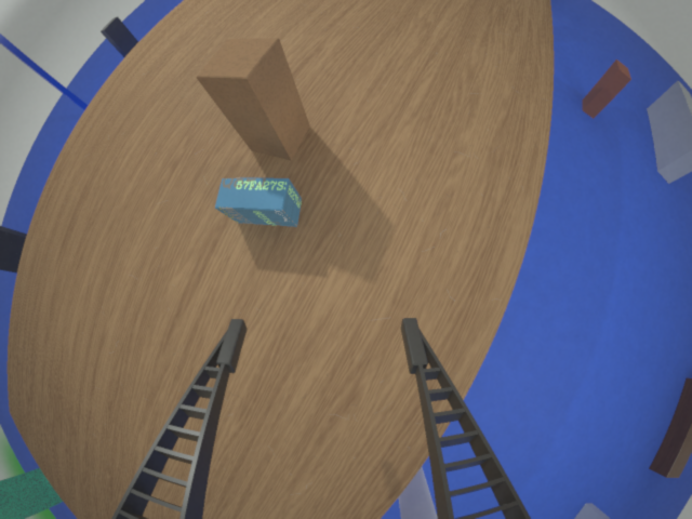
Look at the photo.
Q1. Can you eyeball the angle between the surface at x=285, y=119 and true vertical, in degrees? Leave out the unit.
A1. 0

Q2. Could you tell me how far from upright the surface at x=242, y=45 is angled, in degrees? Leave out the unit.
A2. 90

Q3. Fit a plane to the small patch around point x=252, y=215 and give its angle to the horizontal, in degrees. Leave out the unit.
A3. 90

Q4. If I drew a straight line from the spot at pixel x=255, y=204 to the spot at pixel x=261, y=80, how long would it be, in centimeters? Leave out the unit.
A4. 9.3

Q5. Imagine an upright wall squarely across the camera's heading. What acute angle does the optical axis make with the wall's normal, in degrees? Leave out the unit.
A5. 79

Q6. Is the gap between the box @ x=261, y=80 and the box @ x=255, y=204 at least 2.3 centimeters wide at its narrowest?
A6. Yes

